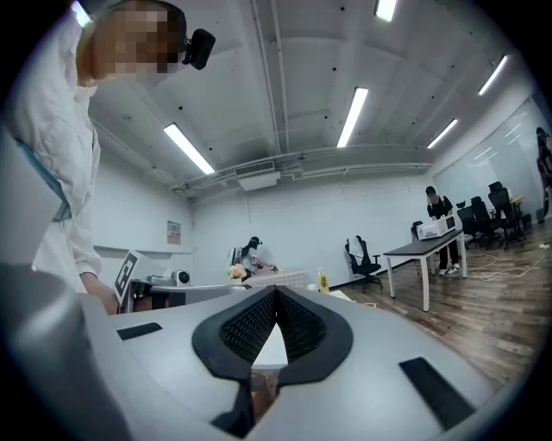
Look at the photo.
**Find the depth of point <249, 233>. In metres, please.**
3.0m

**Find the depth of point <233, 177>. In metres, please.**
2.8m

**Find the depth of point <259, 225>. In metres, please.**
3.1m

**Find the depth of point <305, 203>. In metres, please.**
3.1m

